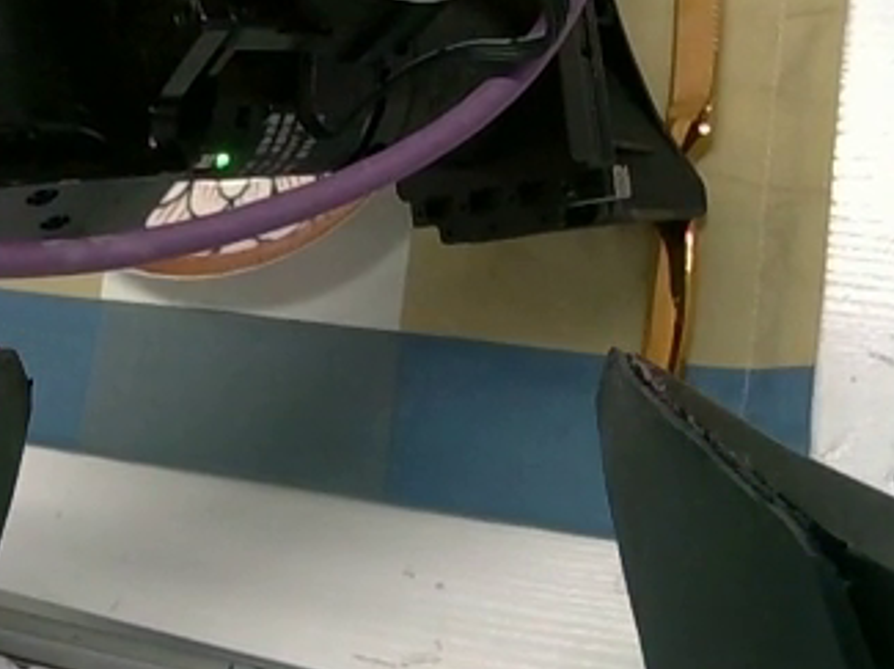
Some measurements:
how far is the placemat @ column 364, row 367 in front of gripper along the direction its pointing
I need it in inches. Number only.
5.9
